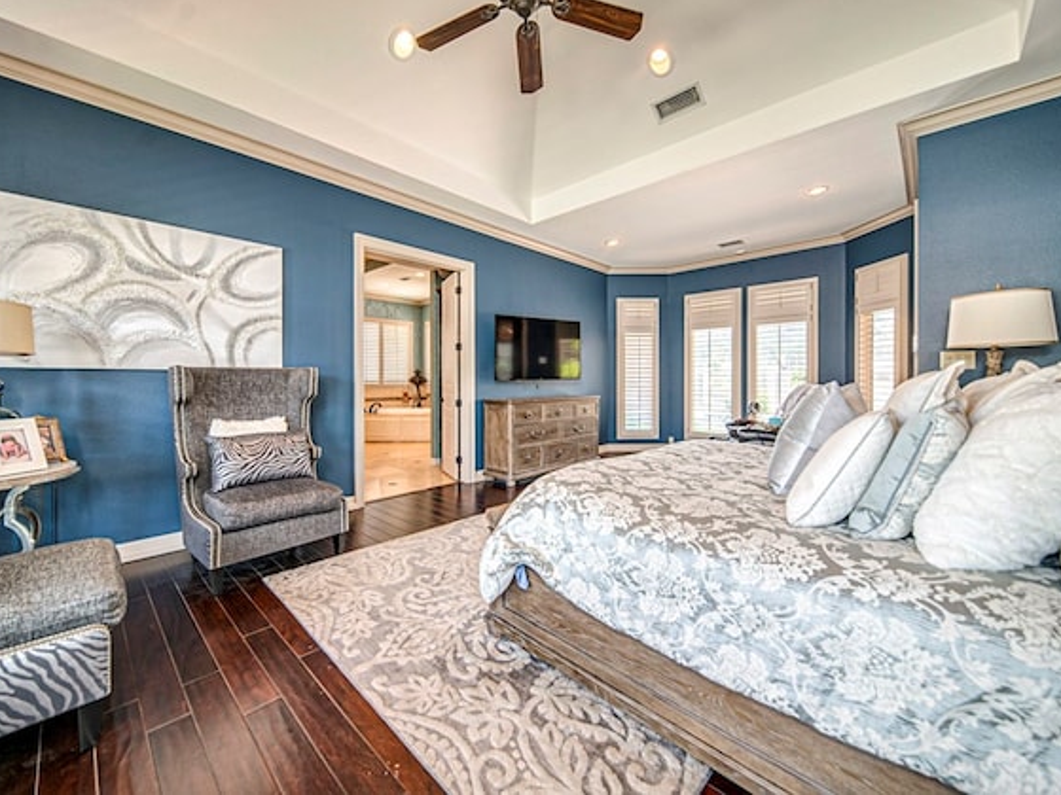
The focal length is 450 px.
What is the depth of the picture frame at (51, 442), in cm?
232.8
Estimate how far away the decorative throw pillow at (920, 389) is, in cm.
143.7
